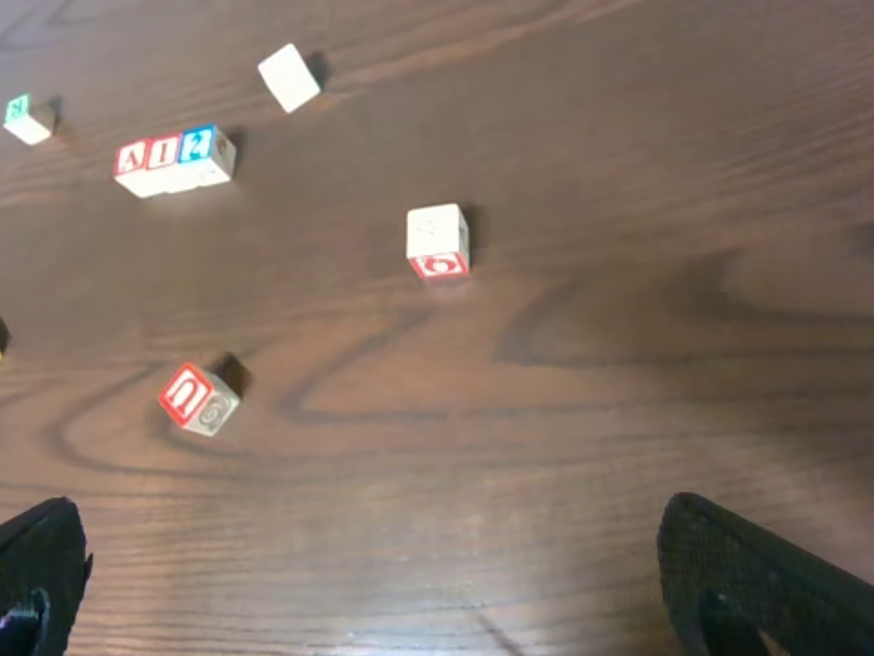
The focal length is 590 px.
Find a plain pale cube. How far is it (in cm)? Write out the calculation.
Location: (284, 71)
Opposite edges: (274, 55), (305, 102)
Size in pixels = √((305 − 274)² + (102 − 55)²) = 56 px
Real size ≈ 3.9 cm
Distance = focal length × real size ÷ size in pixels = 590 × 3.9 ÷ 56 = 41.1 cm
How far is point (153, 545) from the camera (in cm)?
36.4
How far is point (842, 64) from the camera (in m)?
0.307
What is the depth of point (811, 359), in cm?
26.8
